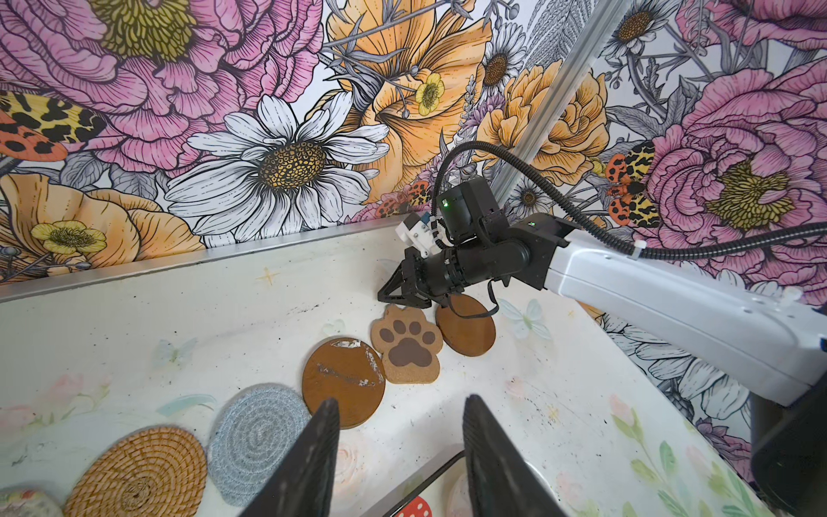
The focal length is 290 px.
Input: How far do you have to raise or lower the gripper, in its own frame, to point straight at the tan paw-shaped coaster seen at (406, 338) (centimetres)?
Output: down: 23.5
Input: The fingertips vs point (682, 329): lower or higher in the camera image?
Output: lower
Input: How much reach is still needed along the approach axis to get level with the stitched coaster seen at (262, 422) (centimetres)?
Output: 15.6
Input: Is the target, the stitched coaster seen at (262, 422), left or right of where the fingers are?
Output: left
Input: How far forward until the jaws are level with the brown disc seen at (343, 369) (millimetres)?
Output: 225
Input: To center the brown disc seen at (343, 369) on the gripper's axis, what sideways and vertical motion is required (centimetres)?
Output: left: 7.9; down: 22.6
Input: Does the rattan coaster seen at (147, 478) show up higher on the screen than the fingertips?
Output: no
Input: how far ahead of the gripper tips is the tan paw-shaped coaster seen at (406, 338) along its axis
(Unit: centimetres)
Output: 28.9
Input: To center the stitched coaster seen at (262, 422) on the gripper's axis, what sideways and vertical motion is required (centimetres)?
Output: left: 15.9; down: 22.9
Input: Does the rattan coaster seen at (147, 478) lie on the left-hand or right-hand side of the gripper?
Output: left
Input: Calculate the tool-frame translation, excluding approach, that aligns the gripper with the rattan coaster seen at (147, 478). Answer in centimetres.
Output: left: 24.5; down: 22.4
